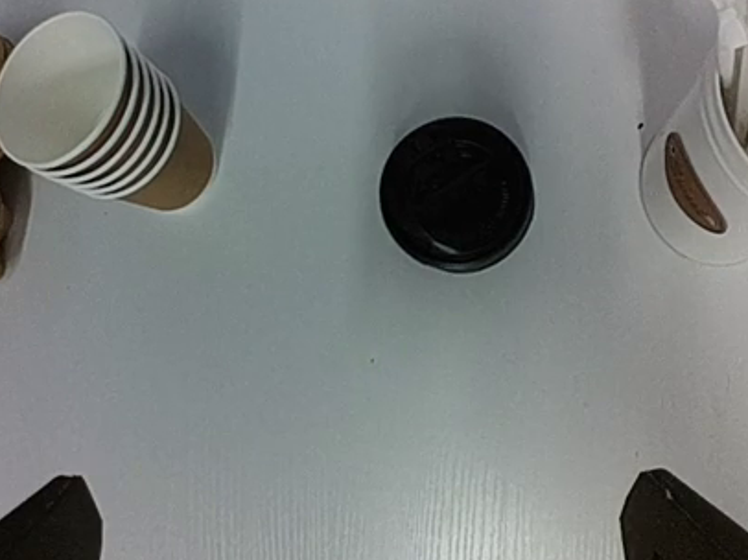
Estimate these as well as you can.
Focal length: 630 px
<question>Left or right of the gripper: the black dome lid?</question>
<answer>Right</answer>
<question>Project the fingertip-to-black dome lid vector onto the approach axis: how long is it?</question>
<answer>26.2 cm</answer>
